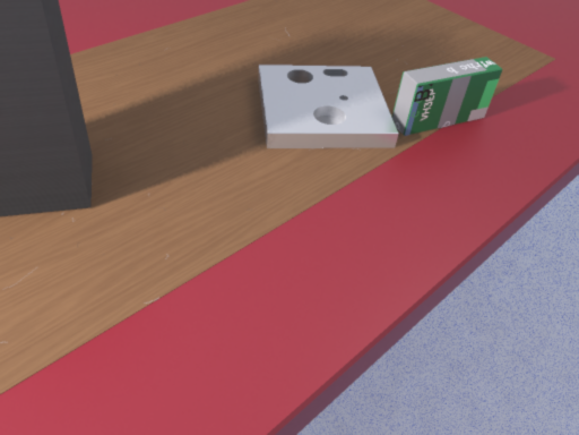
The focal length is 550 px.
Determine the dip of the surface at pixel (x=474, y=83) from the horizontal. 90°
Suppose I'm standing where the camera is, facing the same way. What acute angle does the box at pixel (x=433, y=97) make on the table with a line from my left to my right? 25°
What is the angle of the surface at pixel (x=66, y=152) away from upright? 0°
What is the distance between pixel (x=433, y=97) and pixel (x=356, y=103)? 5.6 centimetres
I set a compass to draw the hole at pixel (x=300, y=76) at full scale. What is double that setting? 2.1 centimetres
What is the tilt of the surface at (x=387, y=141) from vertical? 0°
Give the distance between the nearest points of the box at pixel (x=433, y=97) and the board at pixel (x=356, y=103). 0.4 centimetres
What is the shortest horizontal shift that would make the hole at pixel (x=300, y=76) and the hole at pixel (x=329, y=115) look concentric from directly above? 5.6 centimetres
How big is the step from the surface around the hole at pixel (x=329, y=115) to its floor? 0.9 centimetres
